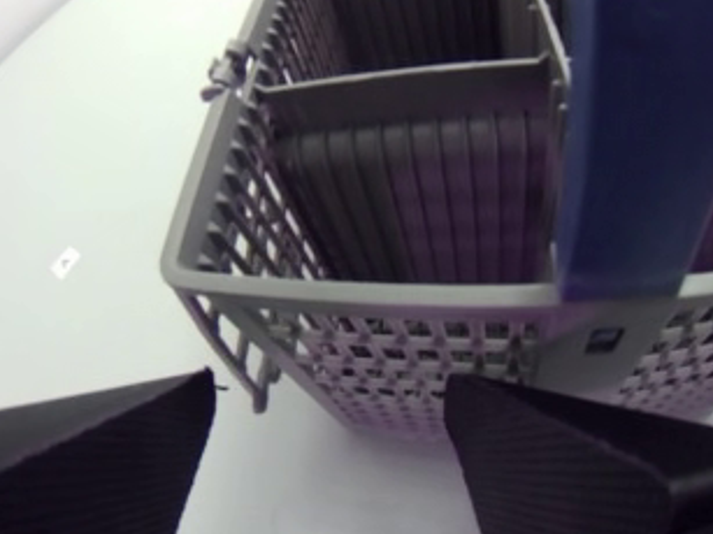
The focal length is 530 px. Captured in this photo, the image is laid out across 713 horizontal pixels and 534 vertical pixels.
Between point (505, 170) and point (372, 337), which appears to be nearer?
point (372, 337)

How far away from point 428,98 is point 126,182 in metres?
0.23

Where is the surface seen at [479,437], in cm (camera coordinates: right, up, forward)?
(2.3, -3.2, 9.3)

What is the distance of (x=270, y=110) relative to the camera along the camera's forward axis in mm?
128

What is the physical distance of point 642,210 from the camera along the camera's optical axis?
5.6cm

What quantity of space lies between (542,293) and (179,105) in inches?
11.92

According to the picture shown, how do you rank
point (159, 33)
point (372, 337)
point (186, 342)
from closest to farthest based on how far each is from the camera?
point (372, 337) → point (186, 342) → point (159, 33)

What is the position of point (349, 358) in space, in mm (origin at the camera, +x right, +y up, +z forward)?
(-1, -19, 107)

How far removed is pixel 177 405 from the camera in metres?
0.09

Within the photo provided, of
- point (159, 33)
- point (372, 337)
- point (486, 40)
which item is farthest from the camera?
point (159, 33)

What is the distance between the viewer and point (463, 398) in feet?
0.33

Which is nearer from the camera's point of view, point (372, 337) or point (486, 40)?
point (372, 337)

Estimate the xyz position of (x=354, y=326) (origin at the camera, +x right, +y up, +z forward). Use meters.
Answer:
(0.000, -0.011, 0.095)

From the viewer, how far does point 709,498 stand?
38 millimetres

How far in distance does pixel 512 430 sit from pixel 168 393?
0.06 metres

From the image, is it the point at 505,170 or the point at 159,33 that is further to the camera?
the point at 159,33

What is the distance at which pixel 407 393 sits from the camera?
125 millimetres

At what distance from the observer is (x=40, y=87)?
15.59 inches

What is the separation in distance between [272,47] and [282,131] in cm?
2.5

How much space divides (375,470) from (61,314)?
0.18 meters

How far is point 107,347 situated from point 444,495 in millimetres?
167

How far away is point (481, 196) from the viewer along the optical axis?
0.13 meters

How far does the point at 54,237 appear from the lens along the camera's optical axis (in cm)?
28.1
